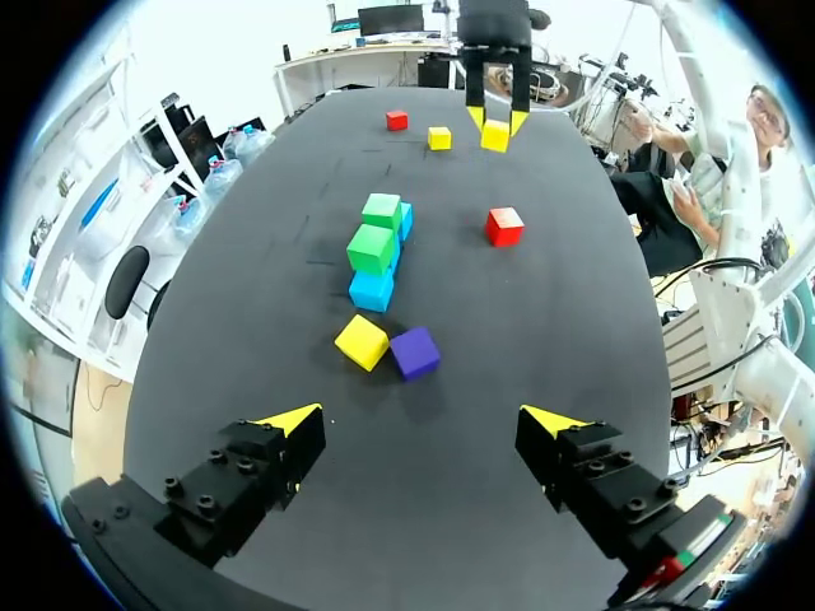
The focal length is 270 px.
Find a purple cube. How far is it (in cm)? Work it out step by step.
Pixel: (417, 355)
Endpoints: (405, 332), (425, 372)
Size in the image = √((425 − 405)² + (372 − 332)²) = 45 px
Physical size ≈ 3.4 cm
Distance = focal length × physical size / size in the image = 270 × 3.4 / 45 = 20.4 cm
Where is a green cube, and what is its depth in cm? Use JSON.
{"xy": [372, 245], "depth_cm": 20.8}
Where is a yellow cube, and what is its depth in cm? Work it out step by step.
Pixel: (363, 343)
Endpoints: (345, 328), (381, 355)
Size in the image = √((381 − 345)² + (355 − 328)²) = 45 px
Physical size ≈ 3.5 cm
Distance = focal length × physical size / size in the image = 270 × 3.5 / 45 = 21.0 cm
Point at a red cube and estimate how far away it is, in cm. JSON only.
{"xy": [504, 225], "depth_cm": 25.5}
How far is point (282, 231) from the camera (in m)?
0.300
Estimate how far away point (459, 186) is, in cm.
32.9
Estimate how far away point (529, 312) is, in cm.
24.5
